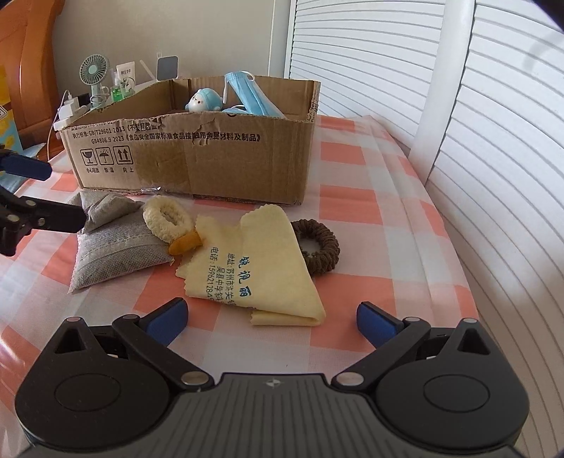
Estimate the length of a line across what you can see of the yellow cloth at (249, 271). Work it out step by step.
Physical size: about 7.5 cm
Edge pixels: (185, 282), (304, 263)
Apparent size = sqrt((304 - 185)^2 + (282 - 263)^2) = 121 px
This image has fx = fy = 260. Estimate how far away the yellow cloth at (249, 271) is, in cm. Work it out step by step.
Distance = focal length * physical size / apparent size = 260 * 7.5 / 121 = 16.1 cm
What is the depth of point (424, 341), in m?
0.074
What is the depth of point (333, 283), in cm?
17.1
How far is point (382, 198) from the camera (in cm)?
24.4
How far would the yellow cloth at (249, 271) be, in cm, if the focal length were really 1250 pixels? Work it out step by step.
Distance = focal length * physical size / apparent size = 1250 * 7.5 / 121 = 77.5 cm
